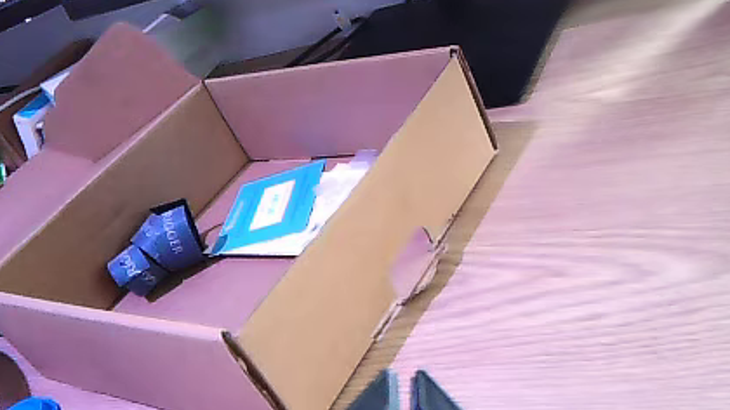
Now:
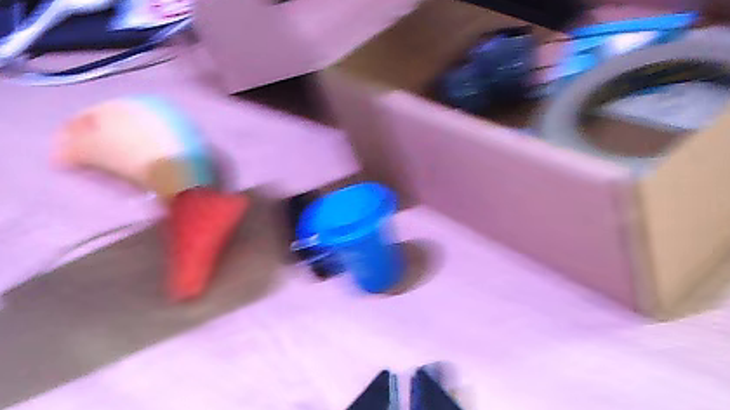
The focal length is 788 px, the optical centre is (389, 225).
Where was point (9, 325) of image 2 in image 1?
out of view
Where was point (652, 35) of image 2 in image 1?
[293, 184]
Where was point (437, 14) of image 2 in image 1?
[84, 213]
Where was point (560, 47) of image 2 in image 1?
[219, 209]
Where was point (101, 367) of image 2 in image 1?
out of view
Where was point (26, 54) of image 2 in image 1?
out of view
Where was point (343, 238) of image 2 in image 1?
out of view
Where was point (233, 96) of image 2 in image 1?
out of view
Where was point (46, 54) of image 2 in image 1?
out of view
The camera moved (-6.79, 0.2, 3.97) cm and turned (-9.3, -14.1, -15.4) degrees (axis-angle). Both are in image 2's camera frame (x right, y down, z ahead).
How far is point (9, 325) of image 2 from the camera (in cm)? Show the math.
Match in image 1: out of view, so can't triangulate
Depth: about 43.9 cm
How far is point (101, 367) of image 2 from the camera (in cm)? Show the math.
Match in image 1: out of view, so can't triangulate
Depth: about 38.4 cm
